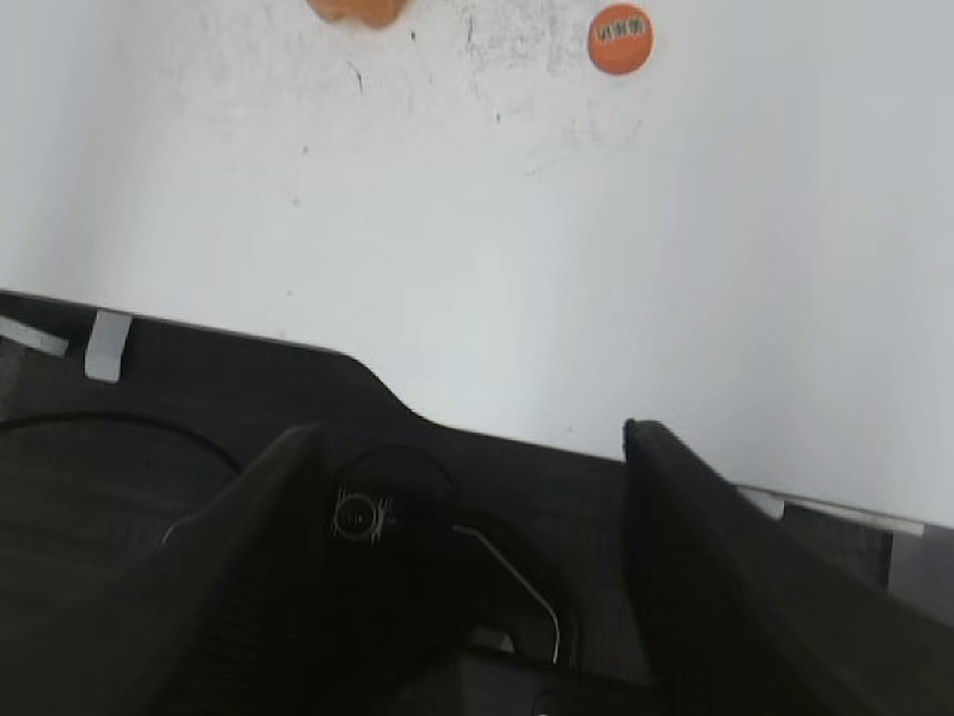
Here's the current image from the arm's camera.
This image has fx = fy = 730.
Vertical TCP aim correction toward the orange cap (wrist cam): up
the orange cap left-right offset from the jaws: 71 millimeters to the right
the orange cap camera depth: 331 millimeters
